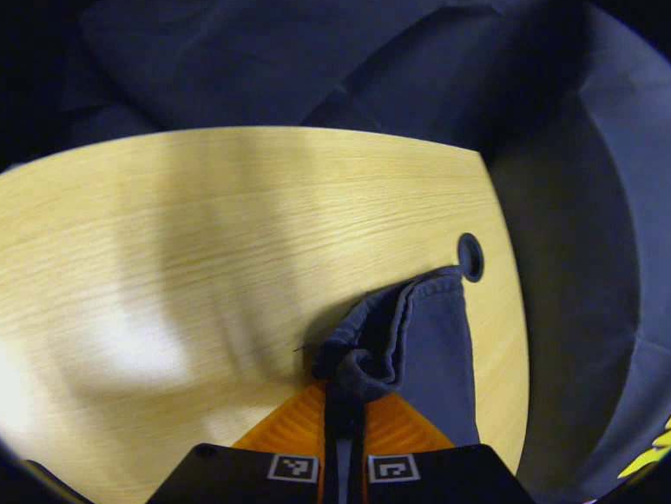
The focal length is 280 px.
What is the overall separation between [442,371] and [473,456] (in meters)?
0.164

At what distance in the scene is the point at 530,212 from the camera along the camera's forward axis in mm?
315

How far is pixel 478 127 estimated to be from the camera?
0.354 meters

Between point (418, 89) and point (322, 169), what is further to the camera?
point (418, 89)

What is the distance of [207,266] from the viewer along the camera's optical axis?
139 mm

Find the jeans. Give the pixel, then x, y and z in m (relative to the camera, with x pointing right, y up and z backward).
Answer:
(418, 342), at (0.064, -0.079, -0.196)

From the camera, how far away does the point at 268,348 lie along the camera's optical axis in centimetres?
14.7

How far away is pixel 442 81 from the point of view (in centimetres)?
33.6

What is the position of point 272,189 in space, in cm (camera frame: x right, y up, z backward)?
(-4.1, 4.6, -17.1)

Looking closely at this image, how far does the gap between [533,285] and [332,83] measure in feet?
1.548

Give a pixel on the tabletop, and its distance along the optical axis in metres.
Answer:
(161, 239), 0.128 metres

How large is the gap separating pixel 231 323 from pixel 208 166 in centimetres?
10.6

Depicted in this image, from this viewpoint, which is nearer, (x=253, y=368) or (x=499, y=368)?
(x=253, y=368)

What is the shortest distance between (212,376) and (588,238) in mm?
411

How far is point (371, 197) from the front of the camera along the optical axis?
0.217 metres

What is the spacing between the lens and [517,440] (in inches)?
12.50

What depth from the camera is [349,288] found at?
186 millimetres

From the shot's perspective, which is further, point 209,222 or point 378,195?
point 378,195

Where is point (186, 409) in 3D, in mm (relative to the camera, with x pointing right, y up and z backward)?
(-83, -94, -112)
